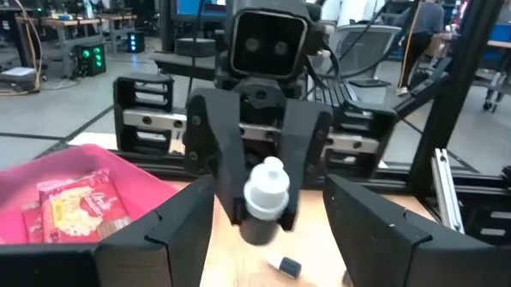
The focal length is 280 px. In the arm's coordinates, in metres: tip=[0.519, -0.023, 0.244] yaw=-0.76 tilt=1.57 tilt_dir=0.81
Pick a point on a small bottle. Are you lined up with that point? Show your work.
Small bottle: pixel (267, 184)
Going straight down, the gripper lands at: (267, 183)
Offset right in the image: about -0.001 m
Offset up in the image: about -0.004 m
Image right, in the arm's axes = (cos(yaw), sin(yaw)) = (cos(-0.76), sin(-0.76)) = (0.725, -0.689)
Image up, in the arm's axes = (-sin(yaw), cos(yaw)) = (0.689, 0.725)
Move = offset right * image right + offset up * image up = -0.001 * (0.725, -0.689) + (-0.004) * (0.689, 0.725) = (-0.003, -0.002) m
Target = tip + move = (0.519, -0.023) + (-0.003, -0.002) = (0.516, -0.025) m
Length of the move = sqrt((-0.003)^2 + (-0.002)^2) = 0.004 m
Lined up (within 0.02 m)? 0.004 < 0.02, so yes
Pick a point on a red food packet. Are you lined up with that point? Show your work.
Red food packet: pixel (84, 215)
Going straight down, the gripper lands at: (267, 183)
Offset right in the image: about -0.217 m
Offset up in the image: about 0.220 m, ignoring height (the point only appears below the landing spot because of the viewpoint)
Image right, in the arm's axes = (cos(yaw), sin(yaw)) = (cos(-0.76), sin(-0.76)) = (0.725, -0.689)
Image up, in the arm's axes = (-sin(yaw), cos(yaw)) = (0.689, 0.725)
Move = offset right * image right + offset up * image up = -0.217 * (0.725, -0.689) + 0.220 * (0.689, 0.725) = (-0.006, 0.309) m
Target = tip + move = (0.519, -0.023) + (-0.006, 0.309) = (0.513, 0.286) m
Length of the move = sqrt((-0.006)^2 + 0.309^2) = 0.309 m
Lined up (within 0.02 m)? 0.309 >= 0.02, so no
